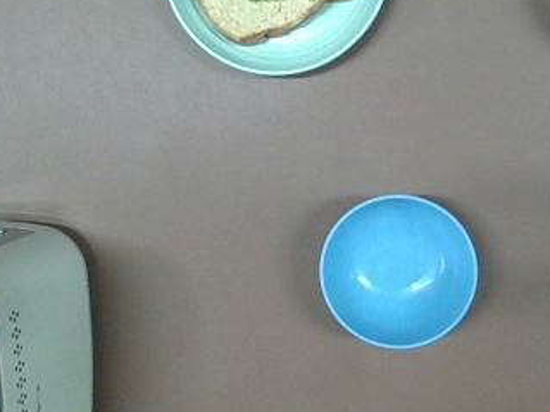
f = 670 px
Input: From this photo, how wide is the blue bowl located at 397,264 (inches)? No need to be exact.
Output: About 5 inches
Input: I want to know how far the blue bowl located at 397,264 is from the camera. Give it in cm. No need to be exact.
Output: About 62 centimeters
